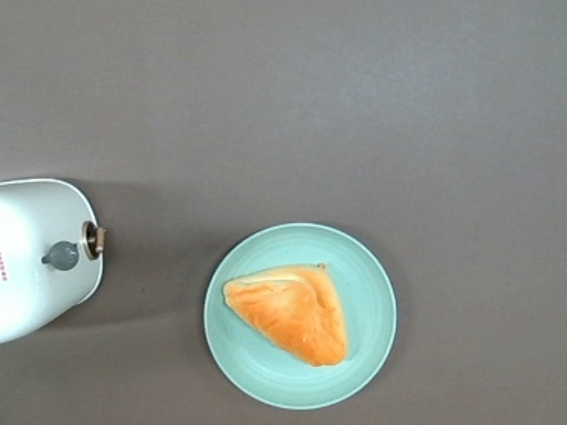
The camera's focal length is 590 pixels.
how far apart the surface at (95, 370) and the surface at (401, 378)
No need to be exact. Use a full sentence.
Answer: Going straight from the surface at (95, 370) to the surface at (401, 378) covers 13 inches.
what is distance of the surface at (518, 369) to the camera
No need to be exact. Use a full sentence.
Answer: The depth of the surface at (518, 369) is 25 inches.
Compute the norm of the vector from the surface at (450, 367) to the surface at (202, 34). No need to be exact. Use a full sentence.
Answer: A straight line from the surface at (450, 367) to the surface at (202, 34) would be 17 inches long.
